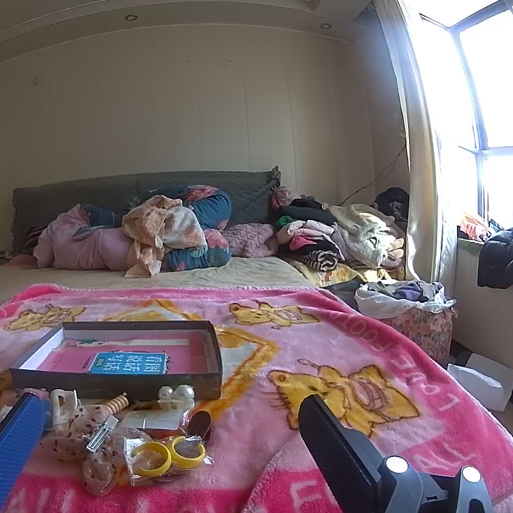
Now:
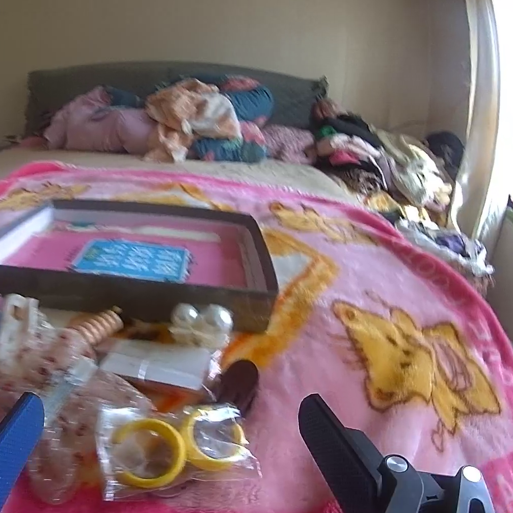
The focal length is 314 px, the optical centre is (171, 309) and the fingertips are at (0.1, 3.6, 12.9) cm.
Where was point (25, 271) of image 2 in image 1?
[56, 374]
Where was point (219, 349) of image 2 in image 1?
[189, 409]
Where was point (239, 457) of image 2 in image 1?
[202, 458]
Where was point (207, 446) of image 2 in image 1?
[182, 452]
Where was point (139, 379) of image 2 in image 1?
[143, 428]
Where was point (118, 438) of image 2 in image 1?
[134, 453]
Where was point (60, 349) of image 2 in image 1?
[97, 414]
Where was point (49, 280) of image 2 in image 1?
[75, 379]
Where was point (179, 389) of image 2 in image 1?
[166, 431]
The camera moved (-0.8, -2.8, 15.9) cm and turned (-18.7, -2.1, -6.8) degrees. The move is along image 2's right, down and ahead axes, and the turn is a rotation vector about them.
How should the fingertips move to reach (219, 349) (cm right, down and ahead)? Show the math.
Same point in image 1: (189, 409)
Lens distortion: too large to triangulate
Estimated depth ~ 21.7 cm
Right of the camera = (x - centre x) * depth / focal length = (219 - 171) * 21.7 / 314 = 3.3 cm
Down from the camera = (y - centre y) * depth / focal length = (349 - 309) * 21.7 / 314 = 2.8 cm
Offset = (right, down, depth) - fingertips = (3.3, 2.8, 21.7) - (0.1, 3.6, 12.9) = (3.2, -0.8, 8.8) cm
Would the fingertips close on that exact spot? no
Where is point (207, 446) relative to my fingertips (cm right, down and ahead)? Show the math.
Same point in image 1: (182, 452)
Lens distortion: too large to triangulate
Estimated depth ~ 15.3 cm
Right of the camera ~ 1.9 cm
Down from the camera ~ 7.2 cm
Offset = (right, down, depth) - fingertips = (1.9, 7.2, 15.3) - (0.1, 3.6, 12.9) = (1.8, 3.6, 2.4) cm
Would the fingertips close on that exact spot? no
